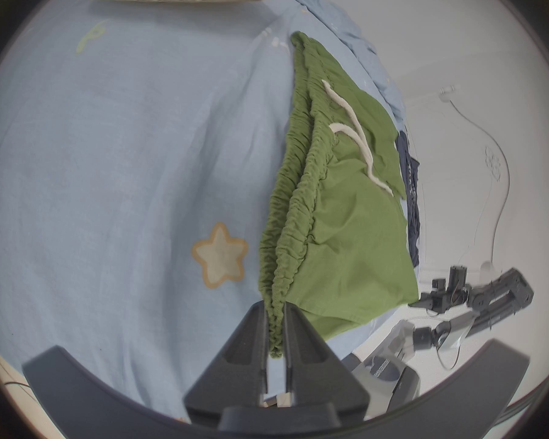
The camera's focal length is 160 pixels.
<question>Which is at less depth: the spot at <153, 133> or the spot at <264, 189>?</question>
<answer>the spot at <153, 133></answer>
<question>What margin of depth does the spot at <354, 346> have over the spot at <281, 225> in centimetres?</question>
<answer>roughly 8.6 centimeters</answer>
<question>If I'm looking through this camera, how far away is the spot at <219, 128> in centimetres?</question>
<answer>roughly 9.3 centimeters</answer>
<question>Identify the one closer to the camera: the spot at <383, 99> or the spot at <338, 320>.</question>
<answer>the spot at <338, 320></answer>
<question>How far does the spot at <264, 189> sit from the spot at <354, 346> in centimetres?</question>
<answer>roughly 26.5 centimeters</answer>
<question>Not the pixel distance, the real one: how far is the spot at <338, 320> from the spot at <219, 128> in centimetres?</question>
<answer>roughly 19.3 centimeters</answer>
